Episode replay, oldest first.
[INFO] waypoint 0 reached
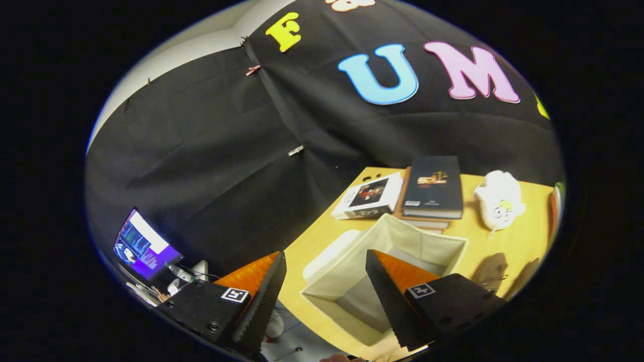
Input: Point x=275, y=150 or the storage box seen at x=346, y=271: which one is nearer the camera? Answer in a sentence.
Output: The closer one is the storage box seen at x=346, y=271.
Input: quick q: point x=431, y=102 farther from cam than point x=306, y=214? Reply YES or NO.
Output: NO
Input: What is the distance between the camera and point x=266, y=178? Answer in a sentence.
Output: The camera is 96.8 centimeters from point x=266, y=178.
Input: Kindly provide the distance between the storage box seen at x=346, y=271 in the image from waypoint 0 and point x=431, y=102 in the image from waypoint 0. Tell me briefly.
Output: Approximately 73.5 centimeters.
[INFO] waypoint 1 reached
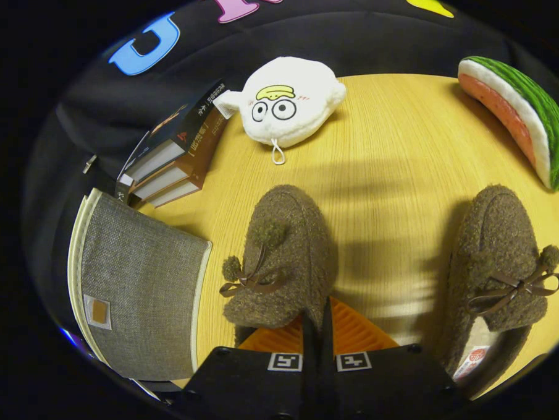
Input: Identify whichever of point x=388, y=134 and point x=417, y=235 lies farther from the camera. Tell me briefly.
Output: point x=388, y=134
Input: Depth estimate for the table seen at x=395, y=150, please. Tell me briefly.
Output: 21.7 centimeters, roughly.
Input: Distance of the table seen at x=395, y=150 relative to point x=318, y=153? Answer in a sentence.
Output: They're about 10.5 centimeters apart.
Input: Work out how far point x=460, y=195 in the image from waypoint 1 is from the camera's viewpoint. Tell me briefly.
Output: Close to 14.9 centimeters.
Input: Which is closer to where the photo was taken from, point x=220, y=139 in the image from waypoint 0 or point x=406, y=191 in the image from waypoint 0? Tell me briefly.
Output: Point x=406, y=191 in the image from waypoint 0, it seems.
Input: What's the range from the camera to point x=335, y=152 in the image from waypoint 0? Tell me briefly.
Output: About 101.1 centimeters.
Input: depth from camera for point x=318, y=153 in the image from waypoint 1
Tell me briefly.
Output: Looks like 27.1 centimeters.
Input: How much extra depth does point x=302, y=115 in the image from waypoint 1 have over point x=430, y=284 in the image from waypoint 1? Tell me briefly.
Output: 11.2 centimeters, approximately.
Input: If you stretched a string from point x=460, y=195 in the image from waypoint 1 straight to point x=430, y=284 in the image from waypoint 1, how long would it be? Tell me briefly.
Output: Roughly 11.5 centimeters.
